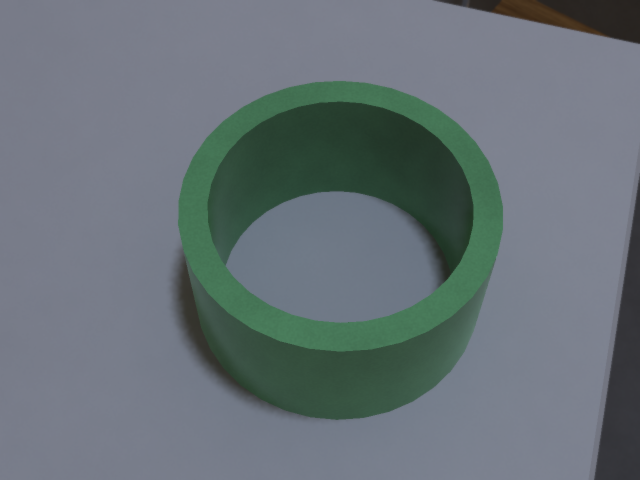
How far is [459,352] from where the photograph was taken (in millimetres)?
290

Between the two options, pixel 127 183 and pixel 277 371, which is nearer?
pixel 277 371

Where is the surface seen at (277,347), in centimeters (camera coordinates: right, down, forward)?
(-1.1, 2.9, 25.2)

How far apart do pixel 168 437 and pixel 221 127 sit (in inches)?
3.72

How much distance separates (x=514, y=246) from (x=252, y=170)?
0.303 feet

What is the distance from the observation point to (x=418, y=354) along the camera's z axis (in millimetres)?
260

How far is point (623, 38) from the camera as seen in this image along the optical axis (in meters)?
1.597

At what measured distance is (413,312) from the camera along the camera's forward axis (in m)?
0.253

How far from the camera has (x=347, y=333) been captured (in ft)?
0.818

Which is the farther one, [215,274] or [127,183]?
[127,183]

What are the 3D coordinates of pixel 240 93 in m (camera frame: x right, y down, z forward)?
(-0.030, -0.055, 0.356)

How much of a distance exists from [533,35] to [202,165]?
0.530 feet

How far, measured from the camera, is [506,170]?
33.7 cm

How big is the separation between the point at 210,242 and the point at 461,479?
3.97 inches

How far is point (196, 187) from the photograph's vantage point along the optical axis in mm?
274

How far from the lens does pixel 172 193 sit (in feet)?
1.088

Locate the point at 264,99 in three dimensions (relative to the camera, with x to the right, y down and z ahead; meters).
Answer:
(-0.017, -0.043, 0.292)

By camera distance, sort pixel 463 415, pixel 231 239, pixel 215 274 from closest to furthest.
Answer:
pixel 215 274 → pixel 463 415 → pixel 231 239

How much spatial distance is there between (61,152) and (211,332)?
0.103 meters

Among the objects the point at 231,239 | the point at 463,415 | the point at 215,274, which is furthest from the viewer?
the point at 231,239

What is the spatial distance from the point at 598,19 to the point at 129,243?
4.782ft

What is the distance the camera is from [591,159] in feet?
1.115

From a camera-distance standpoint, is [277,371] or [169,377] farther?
[169,377]
